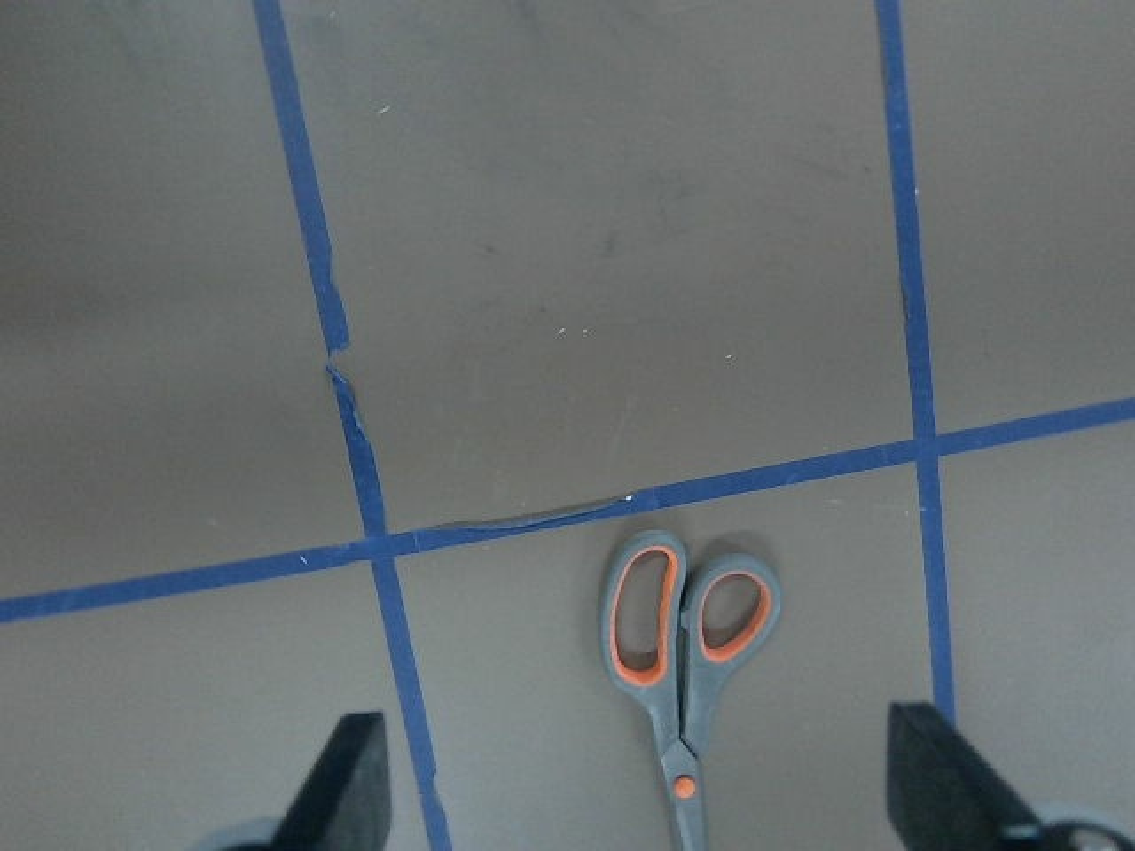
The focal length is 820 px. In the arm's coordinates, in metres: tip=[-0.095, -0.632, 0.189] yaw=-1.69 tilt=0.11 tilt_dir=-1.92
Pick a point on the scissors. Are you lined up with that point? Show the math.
Scissors: at (676, 690)
Spot straight below the gripper: (553, 508)
Gap right in the image ≈ 0.051 m
Gap up in the image ≈ -0.083 m
Image right, in the arm's axes = (cos(yaw), sin(yaw)) = (cos(-1.69), sin(-1.69)) = (-0.119, -0.993)
Image up, in the arm's axes = (-sin(yaw), cos(yaw)) = (0.993, -0.119)
Move = gap right * image right + gap up * image up = 0.051 * (-0.119, -0.993) + (-0.083) * (0.993, -0.119) = (-0.088, -0.041) m
New position = tip + move = (-0.095, -0.632) + (-0.088, -0.041) = (-0.183, -0.673) m
Distance to move = sqrt((-0.088)^2 + (-0.041)^2) = 0.097 m
Lined up (within 0.02 m)? 0.097 >= 0.02, so no
